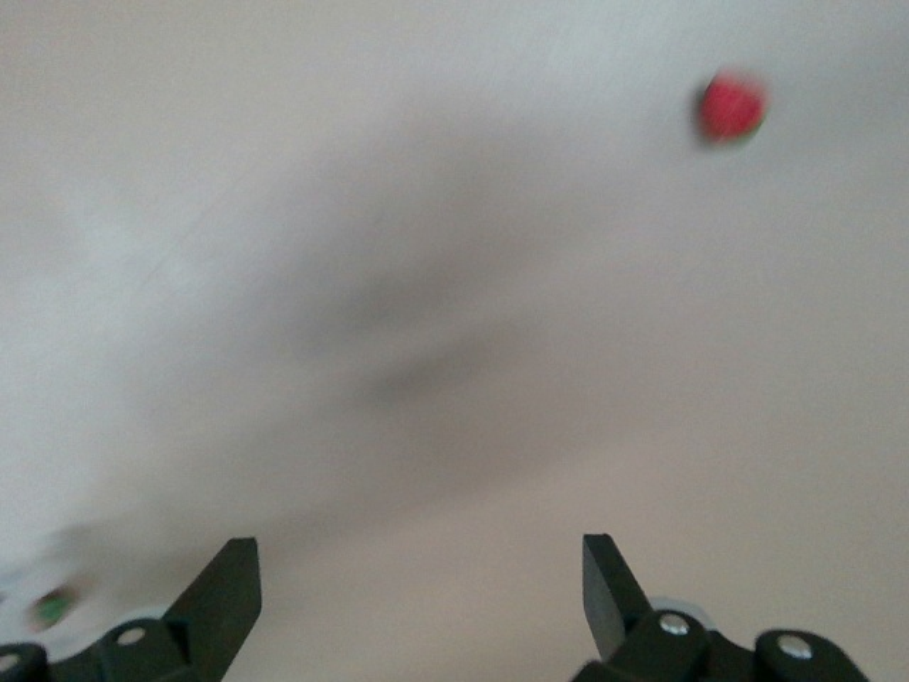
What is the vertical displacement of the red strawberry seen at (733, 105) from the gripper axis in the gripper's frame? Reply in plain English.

Looking through the wrist camera, the vertical separation between the gripper's forward line and the red strawberry seen at (733, 105) is 17.5 cm up.

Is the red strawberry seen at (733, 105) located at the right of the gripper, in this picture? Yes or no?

Yes

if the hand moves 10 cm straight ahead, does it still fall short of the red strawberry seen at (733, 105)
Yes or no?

Yes

